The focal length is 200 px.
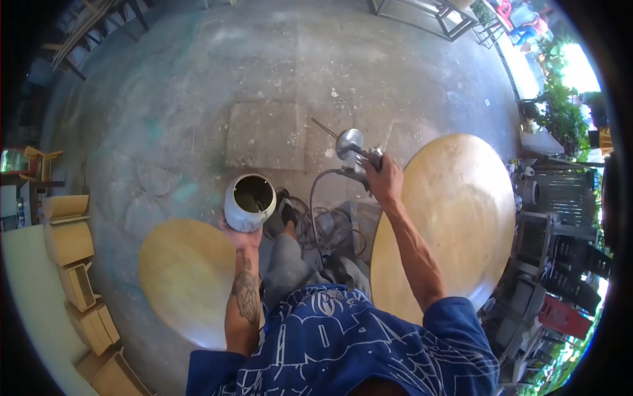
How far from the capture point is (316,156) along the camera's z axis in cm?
124.8

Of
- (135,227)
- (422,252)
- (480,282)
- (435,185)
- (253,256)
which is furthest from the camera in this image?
(135,227)

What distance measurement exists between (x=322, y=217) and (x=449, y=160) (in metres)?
0.808

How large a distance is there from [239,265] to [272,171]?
2.725 ft

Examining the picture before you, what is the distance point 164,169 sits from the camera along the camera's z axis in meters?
1.164

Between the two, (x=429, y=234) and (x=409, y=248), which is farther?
(x=429, y=234)

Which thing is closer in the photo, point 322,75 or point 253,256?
point 253,256

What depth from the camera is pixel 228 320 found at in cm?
34.1

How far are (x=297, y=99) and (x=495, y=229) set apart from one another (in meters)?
1.491

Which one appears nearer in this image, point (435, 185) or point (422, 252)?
point (422, 252)

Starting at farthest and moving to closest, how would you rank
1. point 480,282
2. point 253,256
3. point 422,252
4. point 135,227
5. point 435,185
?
point 135,227
point 480,282
point 435,185
point 253,256
point 422,252

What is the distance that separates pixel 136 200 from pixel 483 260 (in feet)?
7.868

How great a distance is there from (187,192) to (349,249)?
115.5cm

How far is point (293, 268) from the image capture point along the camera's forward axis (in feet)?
2.052

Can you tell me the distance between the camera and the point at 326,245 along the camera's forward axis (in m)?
1.254

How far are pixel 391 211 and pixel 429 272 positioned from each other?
147 millimetres

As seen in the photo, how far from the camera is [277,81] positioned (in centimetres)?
114.5

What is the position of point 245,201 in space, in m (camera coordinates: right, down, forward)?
(-0.172, -0.002, 0.514)

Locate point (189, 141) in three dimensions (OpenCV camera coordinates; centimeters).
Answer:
(-83.0, -42.0, 116.3)

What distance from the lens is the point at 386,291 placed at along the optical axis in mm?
779

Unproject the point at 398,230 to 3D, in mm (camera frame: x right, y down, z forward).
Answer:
(183, 58, 390)

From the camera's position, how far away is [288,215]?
1.186 metres

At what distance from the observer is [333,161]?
1.265m
